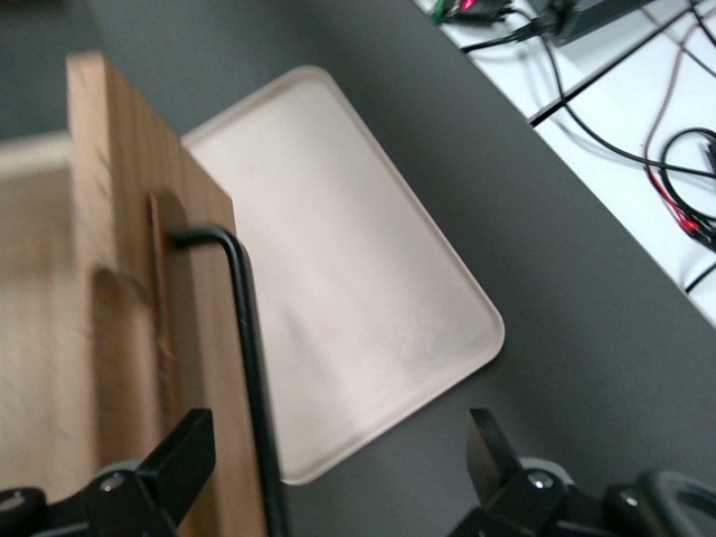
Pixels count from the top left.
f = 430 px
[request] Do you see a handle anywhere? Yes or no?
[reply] yes
